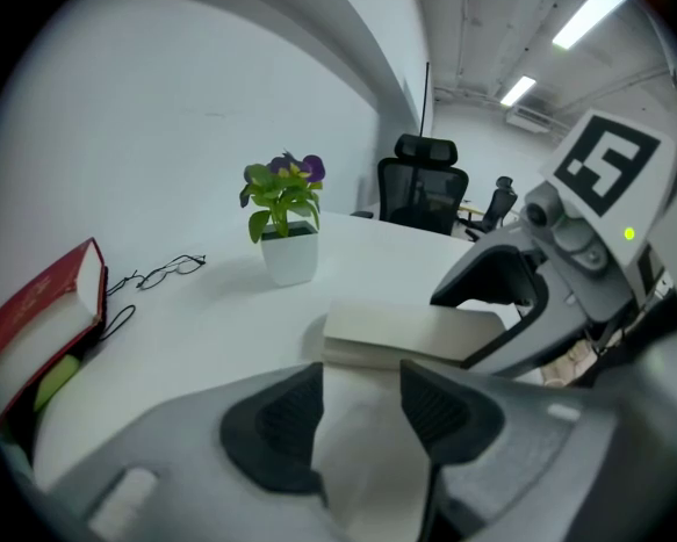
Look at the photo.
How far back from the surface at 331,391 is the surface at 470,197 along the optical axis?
2881 mm
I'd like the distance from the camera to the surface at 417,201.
867 mm
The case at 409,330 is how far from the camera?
121 mm
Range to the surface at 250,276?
235 mm
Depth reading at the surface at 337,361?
125 mm
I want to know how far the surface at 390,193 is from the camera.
884 mm
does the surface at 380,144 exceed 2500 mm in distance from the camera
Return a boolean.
false
